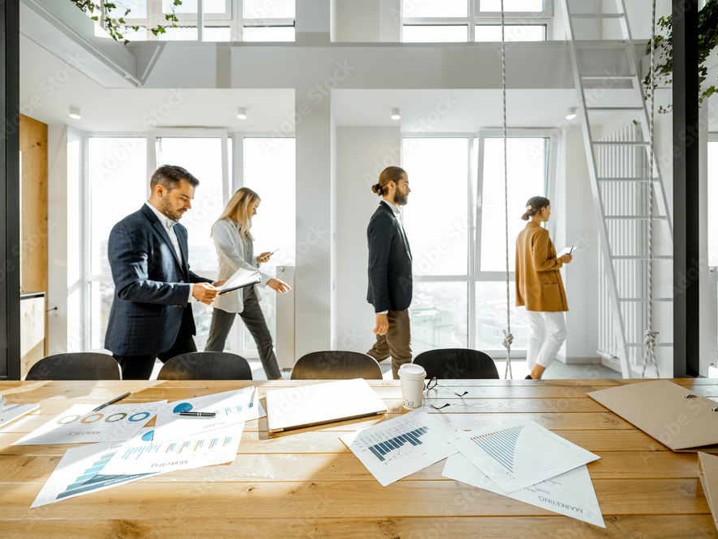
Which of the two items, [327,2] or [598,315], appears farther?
[598,315]

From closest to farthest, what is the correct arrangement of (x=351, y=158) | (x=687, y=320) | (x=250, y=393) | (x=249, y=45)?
(x=250, y=393)
(x=687, y=320)
(x=249, y=45)
(x=351, y=158)

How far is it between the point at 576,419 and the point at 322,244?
7.26 ft

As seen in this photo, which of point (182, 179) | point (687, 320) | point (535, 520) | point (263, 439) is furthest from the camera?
point (182, 179)

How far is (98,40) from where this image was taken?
2.47 metres

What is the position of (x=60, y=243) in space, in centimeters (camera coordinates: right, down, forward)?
(-313, -27, 367)

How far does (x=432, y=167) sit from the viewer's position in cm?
398

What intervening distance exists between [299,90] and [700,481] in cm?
311

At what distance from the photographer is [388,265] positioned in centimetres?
240

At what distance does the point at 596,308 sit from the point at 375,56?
3.45 metres

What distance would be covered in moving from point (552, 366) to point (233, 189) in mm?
3973

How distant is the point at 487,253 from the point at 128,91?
149 inches

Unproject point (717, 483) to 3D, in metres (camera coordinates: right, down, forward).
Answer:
(0.70, 0.42, 0.71)

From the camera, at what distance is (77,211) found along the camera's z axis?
3786 millimetres

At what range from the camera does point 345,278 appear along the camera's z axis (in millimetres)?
3846

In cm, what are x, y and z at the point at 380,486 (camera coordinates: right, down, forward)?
(5, 46, 76)

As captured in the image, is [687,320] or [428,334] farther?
[428,334]

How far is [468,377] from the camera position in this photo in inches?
63.6

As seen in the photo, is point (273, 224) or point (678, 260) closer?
point (678, 260)

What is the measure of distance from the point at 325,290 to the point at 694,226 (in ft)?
7.45

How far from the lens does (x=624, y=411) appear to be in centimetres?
108

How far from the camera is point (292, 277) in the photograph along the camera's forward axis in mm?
3547

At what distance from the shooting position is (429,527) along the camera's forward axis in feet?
2.14
